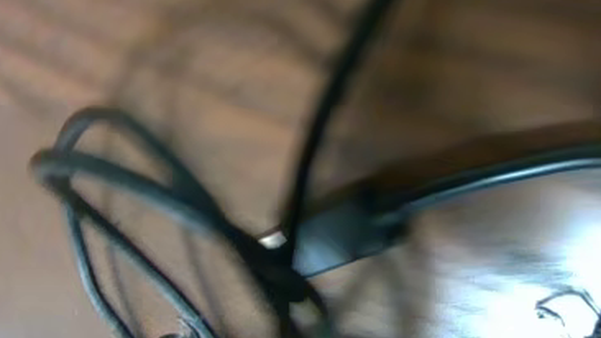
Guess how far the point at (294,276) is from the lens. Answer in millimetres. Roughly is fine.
133

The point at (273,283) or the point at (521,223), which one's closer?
point at (521,223)

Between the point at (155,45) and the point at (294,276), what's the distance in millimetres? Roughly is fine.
71

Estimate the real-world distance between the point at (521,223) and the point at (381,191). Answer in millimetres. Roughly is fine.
30

